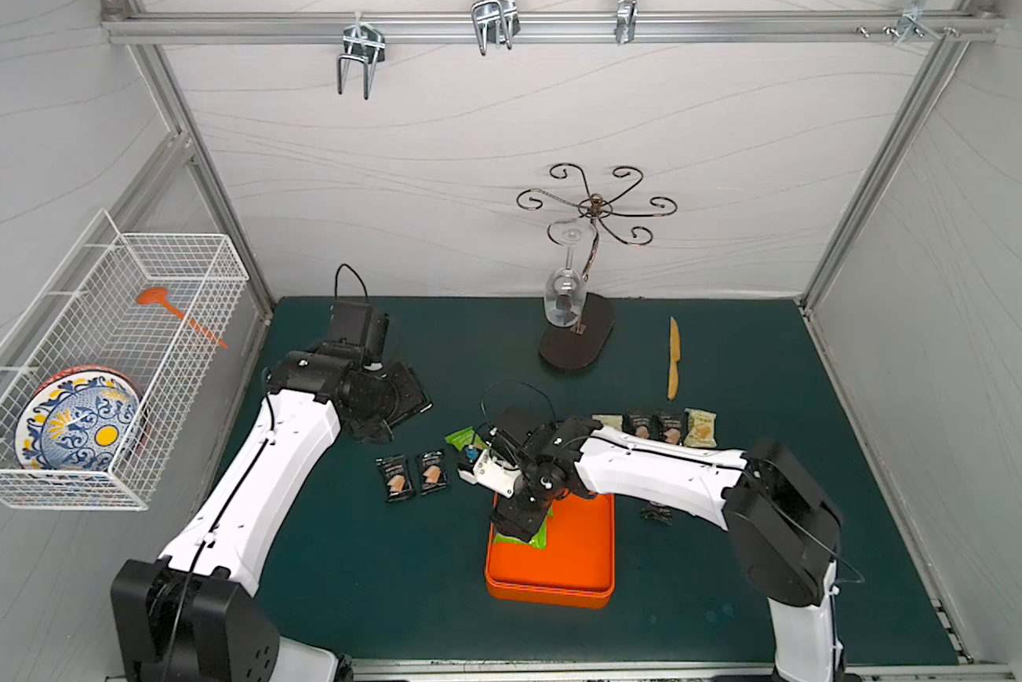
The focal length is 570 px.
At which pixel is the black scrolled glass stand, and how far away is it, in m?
(574, 348), 1.155 m
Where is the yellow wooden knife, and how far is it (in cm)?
(674, 344), 116.5 cm
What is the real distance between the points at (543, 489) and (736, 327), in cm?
72.4
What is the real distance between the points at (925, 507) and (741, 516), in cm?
67.7
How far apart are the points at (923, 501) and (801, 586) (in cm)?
62.9
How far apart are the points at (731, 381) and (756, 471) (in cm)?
59.5
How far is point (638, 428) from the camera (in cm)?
101.4
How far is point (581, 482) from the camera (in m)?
0.644
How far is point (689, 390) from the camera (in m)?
1.092
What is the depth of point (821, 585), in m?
0.510
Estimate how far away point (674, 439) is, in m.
1.009
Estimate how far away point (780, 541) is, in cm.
49.3
